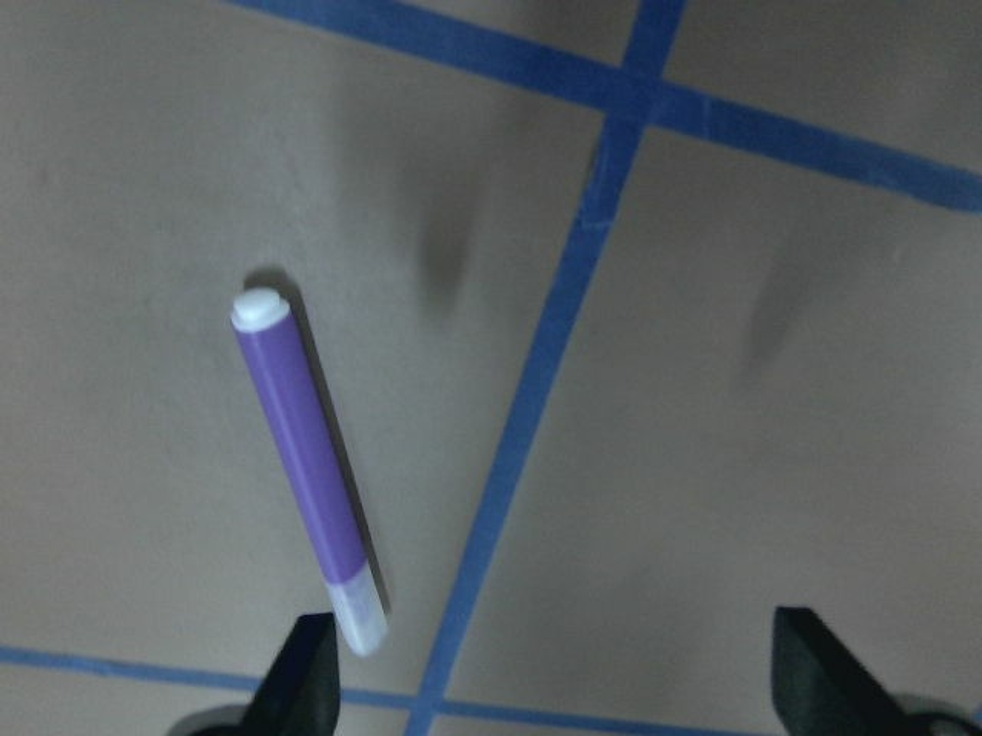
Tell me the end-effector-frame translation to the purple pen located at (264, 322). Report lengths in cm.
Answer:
left: 7.1, up: 6.7 and forward: 2.7
